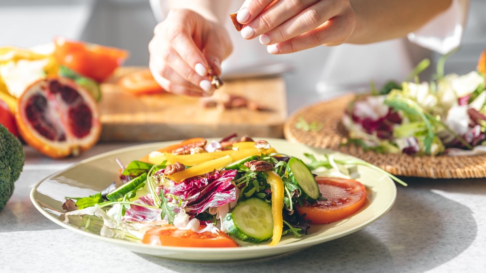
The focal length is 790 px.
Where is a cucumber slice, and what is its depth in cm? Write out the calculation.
Position in the image: (250, 221)
Edge pixels: (223, 223), (272, 219)
Apparent size = sqrt((272 - 223)^2 + (223 - 219)^2) = 49 px
Actual size ≈ 3.3 cm
Depth = focal length * actual size / apparent size = 790 * 3.3 / 49 = 53.2 cm
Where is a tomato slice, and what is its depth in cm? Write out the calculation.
Position in the image: (186, 238)
Edge pixels: (143, 235), (237, 244)
Apparent size = sqrt((237 - 143)^2 + (244 - 235)^2) = 94 px
Actual size ≈ 5.9 cm
Depth = focal length * actual size / apparent size = 790 * 5.9 / 94 = 49.6 cm
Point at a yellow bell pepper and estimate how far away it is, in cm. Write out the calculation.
Position in the image: (213, 156)
Edge pixels: (167, 159), (273, 150)
Apparent size = sqrt((273 - 167)^2 + (159 - 150)^2) = 106 px
Actual size ≈ 7.6 cm
Depth = focal length * actual size / apparent size = 790 * 7.6 / 106 = 56.6 cm
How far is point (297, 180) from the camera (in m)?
0.539
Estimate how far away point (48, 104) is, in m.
0.797
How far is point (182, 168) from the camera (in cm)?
54.4
